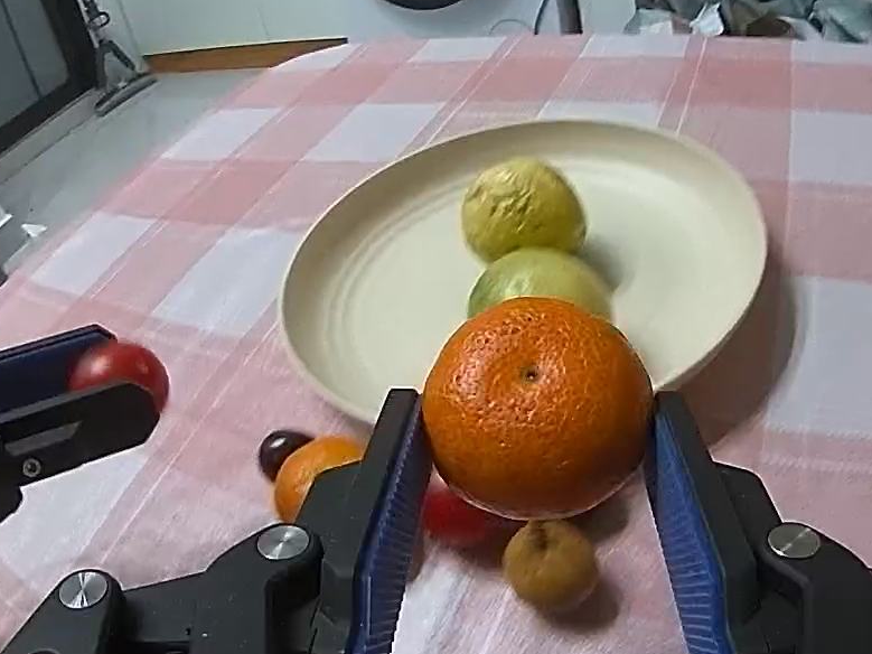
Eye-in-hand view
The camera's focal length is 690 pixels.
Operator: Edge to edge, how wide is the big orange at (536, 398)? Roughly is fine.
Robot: ~4 cm.
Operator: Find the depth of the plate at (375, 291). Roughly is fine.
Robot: ~30 cm.
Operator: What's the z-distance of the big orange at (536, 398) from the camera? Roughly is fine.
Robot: ~10 cm.
